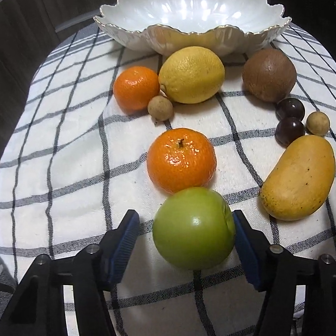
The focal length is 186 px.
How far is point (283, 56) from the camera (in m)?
0.144
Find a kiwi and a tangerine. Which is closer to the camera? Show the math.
Kiwi: pixel (269, 74), depth ≈ 14.4 cm
Tangerine: pixel (182, 159), depth ≈ 11.1 cm
Depths: 11.1 < 14.4
Answer: tangerine
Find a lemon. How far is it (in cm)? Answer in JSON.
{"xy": [192, 74], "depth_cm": 13.7}
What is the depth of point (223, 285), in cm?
10.6
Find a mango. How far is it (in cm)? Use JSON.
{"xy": [299, 176], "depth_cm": 10.6}
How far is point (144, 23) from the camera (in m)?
0.251
